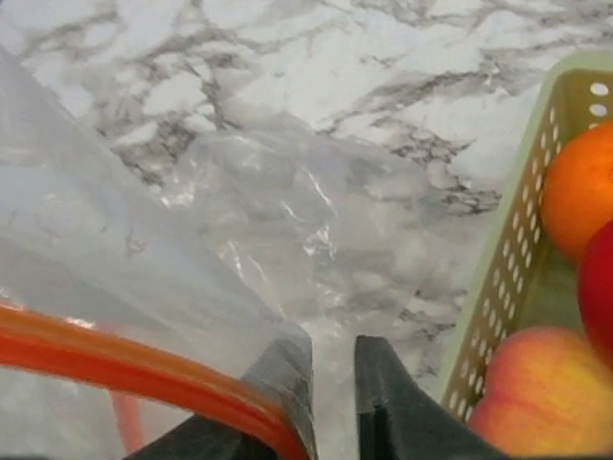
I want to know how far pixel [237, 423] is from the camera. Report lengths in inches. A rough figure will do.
It's 4 inches away.
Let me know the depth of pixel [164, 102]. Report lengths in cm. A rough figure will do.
I'd estimate 52 centimeters.
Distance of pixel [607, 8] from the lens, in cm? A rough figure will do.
Its depth is about 40 centimeters.
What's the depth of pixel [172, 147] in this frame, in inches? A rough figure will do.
I'd estimate 19 inches.
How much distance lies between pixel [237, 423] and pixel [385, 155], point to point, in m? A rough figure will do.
Estimated: 0.34 meters.
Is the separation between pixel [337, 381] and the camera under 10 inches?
No
